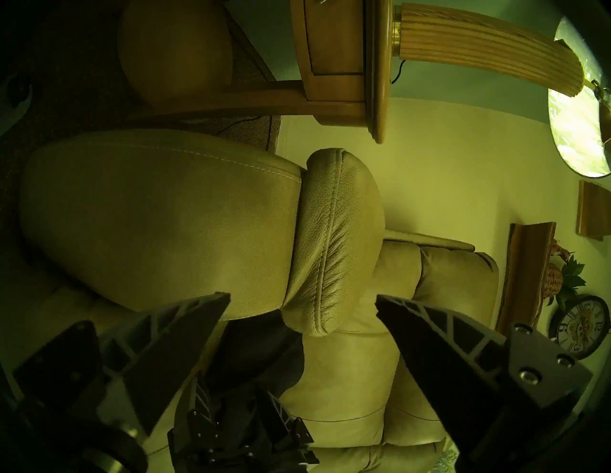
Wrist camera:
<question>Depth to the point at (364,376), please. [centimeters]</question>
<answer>Approximately 61.4 centimeters.</answer>
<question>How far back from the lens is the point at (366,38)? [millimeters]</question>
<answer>Approximately 257 millimeters.</answer>
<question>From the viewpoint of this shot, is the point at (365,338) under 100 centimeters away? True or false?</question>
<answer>True.</answer>
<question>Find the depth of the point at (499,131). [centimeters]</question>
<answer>Approximately 102.3 centimeters.</answer>
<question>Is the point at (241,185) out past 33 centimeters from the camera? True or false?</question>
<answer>False.</answer>
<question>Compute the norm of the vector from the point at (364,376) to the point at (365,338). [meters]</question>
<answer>Approximately 0.119 meters.</answer>
